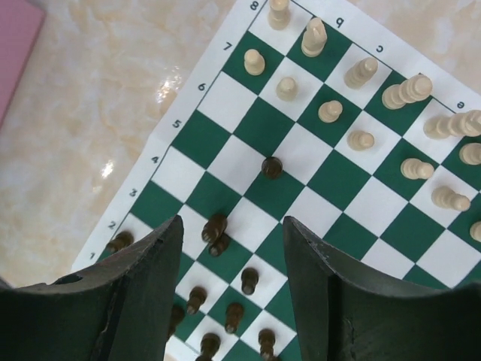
hand lateral shift for the board near [196, 171] - left by 33 mm
fingertip approach distance the pink box near [20, 19] - 188 mm
the pink box near [20, 19] horizontal side vs hand - left
the small dark pawn near [198, 296] left or right of hand - left
